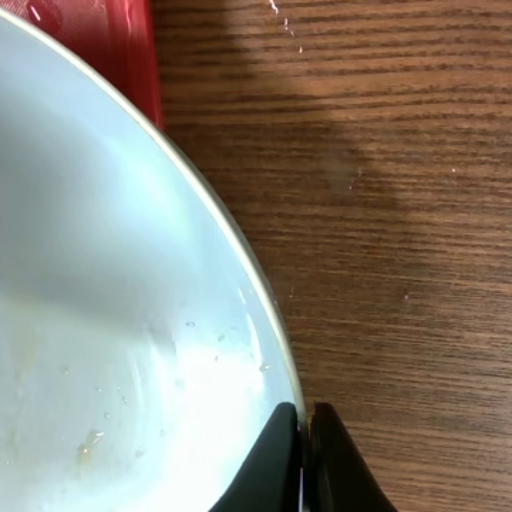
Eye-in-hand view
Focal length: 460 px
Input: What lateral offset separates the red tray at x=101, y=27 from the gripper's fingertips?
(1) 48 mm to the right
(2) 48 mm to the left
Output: (2) 48 mm to the left
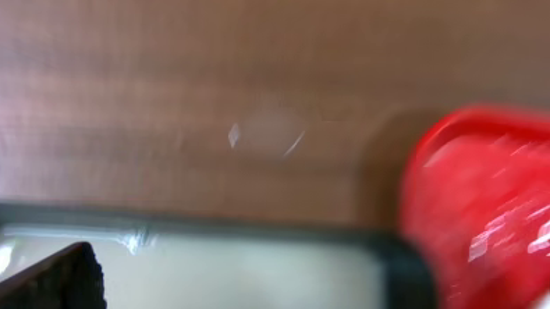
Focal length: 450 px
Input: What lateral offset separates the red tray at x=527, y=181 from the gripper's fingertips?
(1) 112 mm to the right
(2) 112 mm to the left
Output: (1) 112 mm to the right
